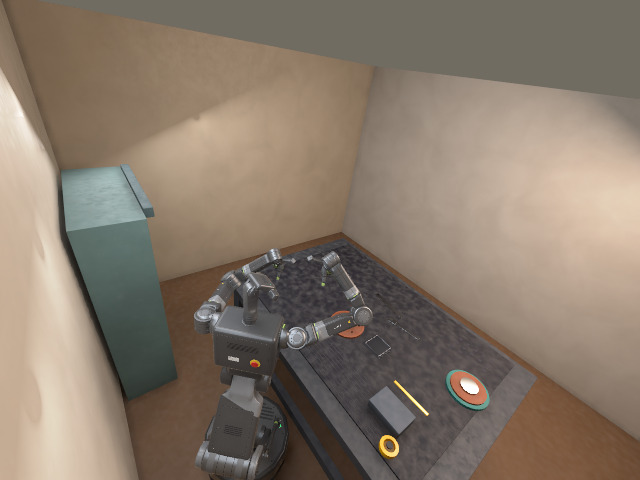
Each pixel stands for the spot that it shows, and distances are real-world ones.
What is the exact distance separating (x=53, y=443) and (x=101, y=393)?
34.87 inches

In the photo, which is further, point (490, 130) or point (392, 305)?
point (490, 130)

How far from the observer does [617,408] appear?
243.6 centimetres

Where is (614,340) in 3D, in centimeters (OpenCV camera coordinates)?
(243.3, 83.0, 235.3)

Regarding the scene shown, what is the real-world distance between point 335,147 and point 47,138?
2.841 metres

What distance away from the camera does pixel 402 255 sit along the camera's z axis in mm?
3884

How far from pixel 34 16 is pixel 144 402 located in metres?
2.671

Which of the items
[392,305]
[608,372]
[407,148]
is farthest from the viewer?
[407,148]

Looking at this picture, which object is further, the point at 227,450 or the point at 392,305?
the point at 392,305

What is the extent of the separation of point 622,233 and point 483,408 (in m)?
1.822

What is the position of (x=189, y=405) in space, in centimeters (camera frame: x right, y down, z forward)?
(-97.8, 124.0, 213.5)

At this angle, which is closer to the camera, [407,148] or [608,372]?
[608,372]

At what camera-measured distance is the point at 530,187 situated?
101.25 inches

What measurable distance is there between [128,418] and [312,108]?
3328 millimetres

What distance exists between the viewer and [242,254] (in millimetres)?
3724

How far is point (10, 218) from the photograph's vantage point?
2.362ft

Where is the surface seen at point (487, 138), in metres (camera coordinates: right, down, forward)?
(1.620, -0.982, 2.756)

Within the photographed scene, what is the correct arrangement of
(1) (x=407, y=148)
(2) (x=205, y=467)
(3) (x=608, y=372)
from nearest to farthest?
(2) (x=205, y=467), (3) (x=608, y=372), (1) (x=407, y=148)

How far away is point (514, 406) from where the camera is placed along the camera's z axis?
5.375ft

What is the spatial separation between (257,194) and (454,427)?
2861mm

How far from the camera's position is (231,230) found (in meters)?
3.442

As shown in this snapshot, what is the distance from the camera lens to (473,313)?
3.267m

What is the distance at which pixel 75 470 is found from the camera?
2.206ft
